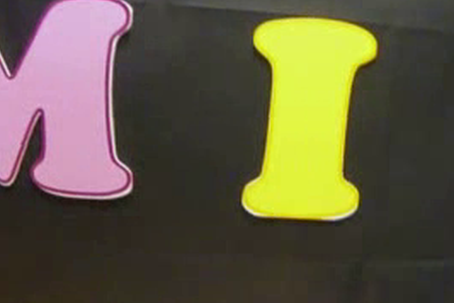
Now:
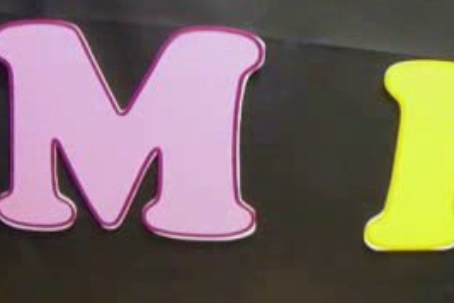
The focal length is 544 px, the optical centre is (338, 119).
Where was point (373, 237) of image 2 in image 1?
[252, 202]
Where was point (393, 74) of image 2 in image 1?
[263, 32]
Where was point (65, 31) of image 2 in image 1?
out of view
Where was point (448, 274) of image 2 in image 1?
[350, 249]
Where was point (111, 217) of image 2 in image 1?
[5, 174]
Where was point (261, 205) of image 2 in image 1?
[135, 164]
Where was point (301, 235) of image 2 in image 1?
[183, 198]
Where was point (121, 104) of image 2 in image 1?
[10, 69]
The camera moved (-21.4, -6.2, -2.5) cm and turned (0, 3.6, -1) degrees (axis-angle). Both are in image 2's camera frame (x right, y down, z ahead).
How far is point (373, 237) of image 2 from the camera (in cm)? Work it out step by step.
Same point in image 1: (252, 202)
Lens distortion: too large to triangulate
Estimated depth ~ 74.0 cm
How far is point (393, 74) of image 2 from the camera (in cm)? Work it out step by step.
Same point in image 1: (263, 32)
Lens distortion: too large to triangulate
Estimated depth ~ 72.4 cm
